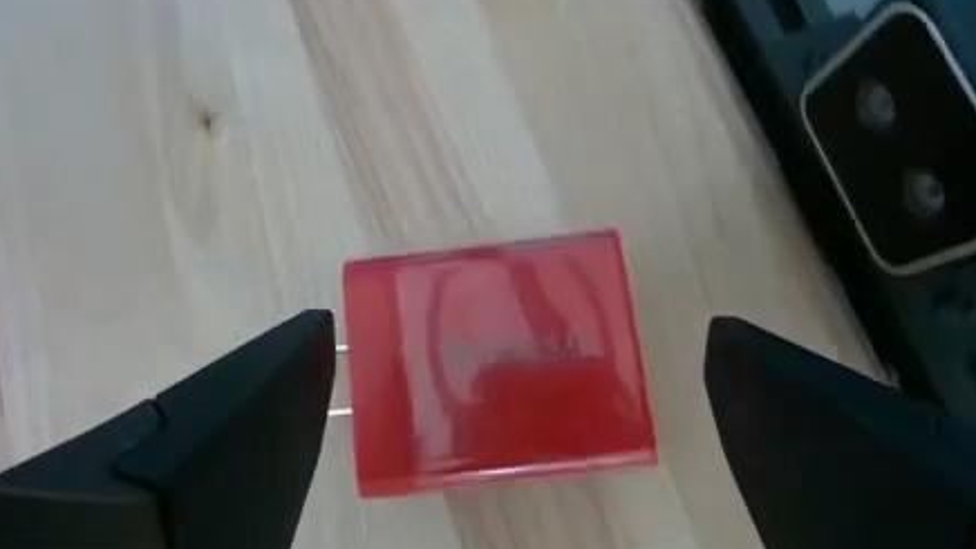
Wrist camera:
alignment offset from the tool axis to the small red plastic block seen at (498,359) (centimeters): left 0.1; down 1.7
the small red plastic block seen at (498,359) forward offset from fingertips along the approach axis (centimeters): 2.4
